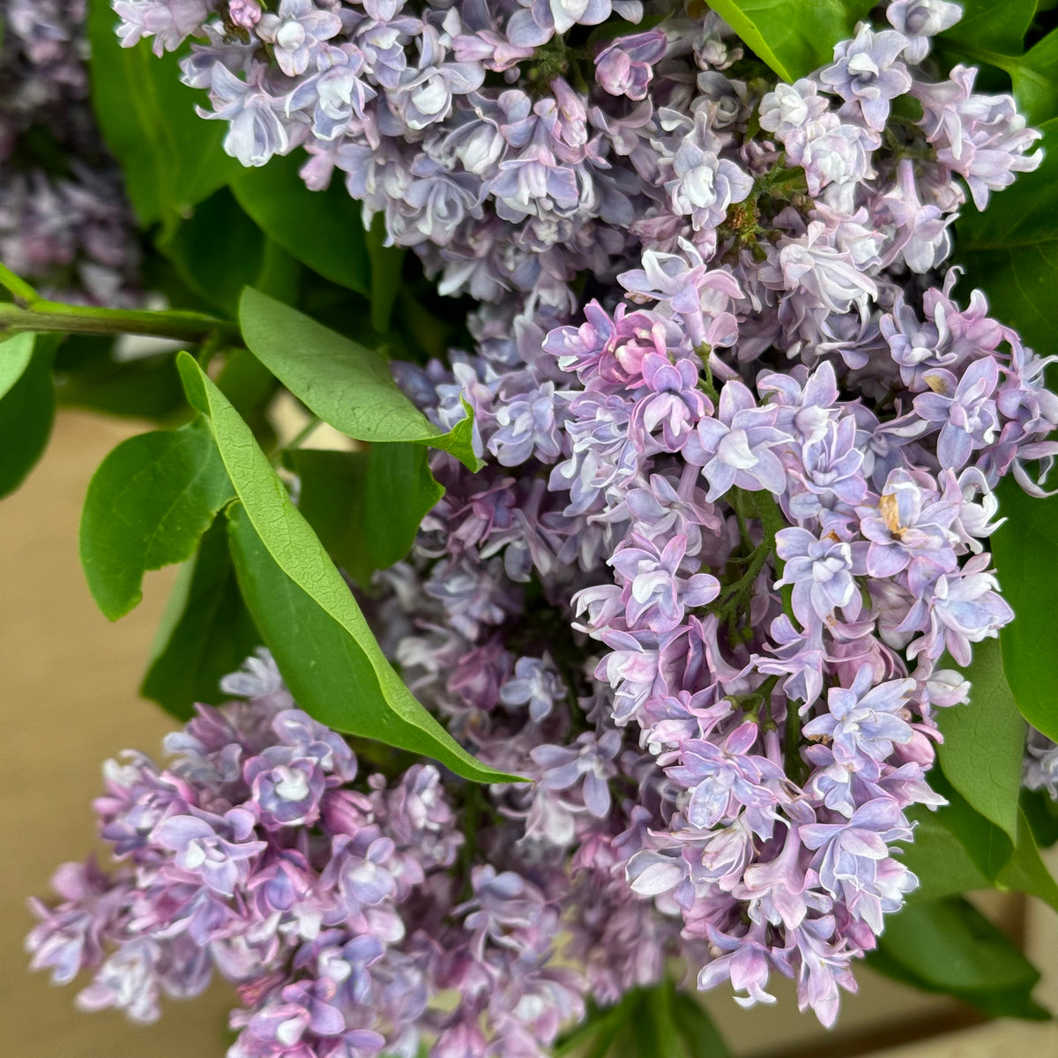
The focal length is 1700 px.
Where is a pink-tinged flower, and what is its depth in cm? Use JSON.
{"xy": [212, 847], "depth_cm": 32.0}
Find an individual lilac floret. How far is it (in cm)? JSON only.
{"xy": [977, 133], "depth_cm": 28.8}
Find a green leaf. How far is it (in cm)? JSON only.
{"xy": [311, 604], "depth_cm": 31.6}
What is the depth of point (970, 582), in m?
0.266
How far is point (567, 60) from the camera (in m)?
0.297
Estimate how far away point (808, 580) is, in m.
0.267
